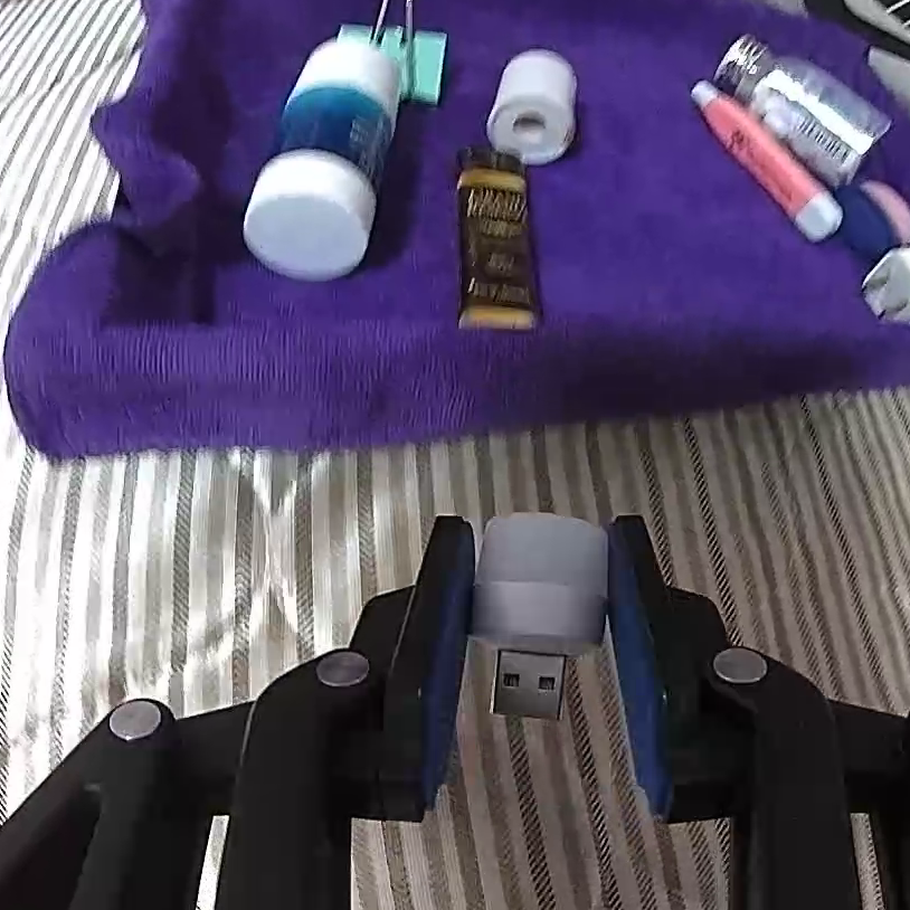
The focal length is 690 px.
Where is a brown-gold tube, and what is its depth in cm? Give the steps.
Position in the image: (496, 240)
Endpoints: (458, 240), (532, 238)
Span in the image = √((532 - 458)² + (240 - 238)²) = 74 px
True span ≈ 2.3 cm
Depth = focal length × true span / span in the image = 690 × 2.3 / 74 = 21.4 cm
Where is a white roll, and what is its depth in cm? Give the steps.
Position in the image: (536, 105)
Endpoints: (496, 94), (576, 120)
Span in the image = √((576 - 496)² + (120 - 94)²) = 84 px
True span ≈ 2.9 cm
Depth = focal length × true span / span in the image = 690 × 2.9 / 84 = 23.8 cm
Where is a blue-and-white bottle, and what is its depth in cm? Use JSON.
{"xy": [322, 151], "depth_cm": 17.4}
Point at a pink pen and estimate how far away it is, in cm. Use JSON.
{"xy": [764, 155], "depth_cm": 26.6}
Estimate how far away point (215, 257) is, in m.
0.18
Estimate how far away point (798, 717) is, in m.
0.07
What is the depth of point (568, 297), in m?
0.21
